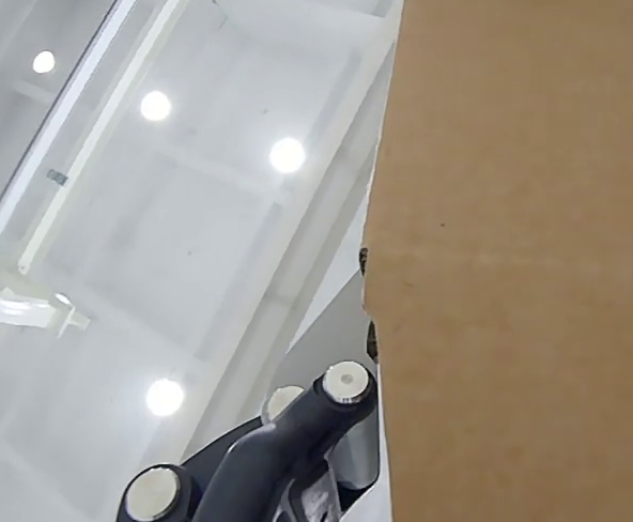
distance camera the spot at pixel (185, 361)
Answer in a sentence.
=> From where the picture was taken, the spot at pixel (185, 361) is about 394 cm away.
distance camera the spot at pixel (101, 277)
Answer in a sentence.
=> From where the picture was taken, the spot at pixel (101, 277) is about 414 cm away.
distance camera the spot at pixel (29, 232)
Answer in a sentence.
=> From where the picture was taken, the spot at pixel (29, 232) is about 366 cm away.
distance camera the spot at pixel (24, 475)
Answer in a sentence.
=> From where the picture was taken, the spot at pixel (24, 475) is about 405 cm away.
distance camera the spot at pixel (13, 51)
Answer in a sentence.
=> From where the picture was taken, the spot at pixel (13, 51) is about 430 cm away.
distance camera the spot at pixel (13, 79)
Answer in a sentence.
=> From where the picture was taken, the spot at pixel (13, 79) is about 426 cm away.
